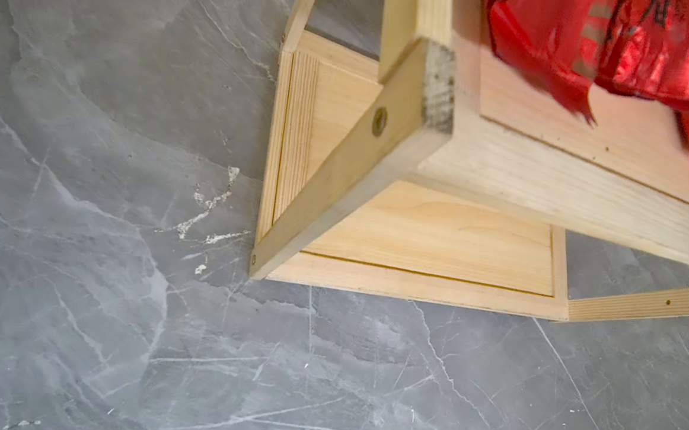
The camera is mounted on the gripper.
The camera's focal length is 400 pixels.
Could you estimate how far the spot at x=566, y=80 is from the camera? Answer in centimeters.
Depth: 12.4 cm.

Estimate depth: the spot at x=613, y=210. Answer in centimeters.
About 12.2 cm.

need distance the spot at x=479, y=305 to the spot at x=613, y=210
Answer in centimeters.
21.9 cm or so.

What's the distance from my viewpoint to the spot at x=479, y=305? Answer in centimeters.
Close to 32.5 cm.

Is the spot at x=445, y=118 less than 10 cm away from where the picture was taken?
yes

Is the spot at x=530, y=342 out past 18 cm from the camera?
yes

